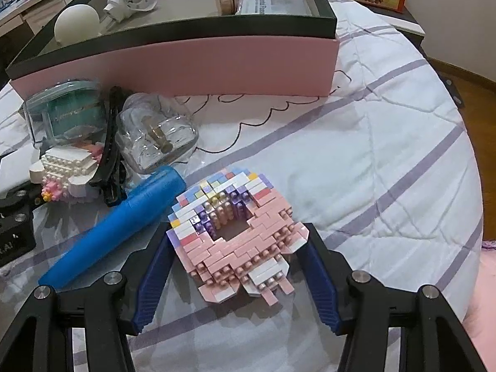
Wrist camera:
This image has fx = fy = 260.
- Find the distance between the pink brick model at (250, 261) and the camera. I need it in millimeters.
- approx. 89 mm
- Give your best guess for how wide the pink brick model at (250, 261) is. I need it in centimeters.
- approx. 4.7 cm
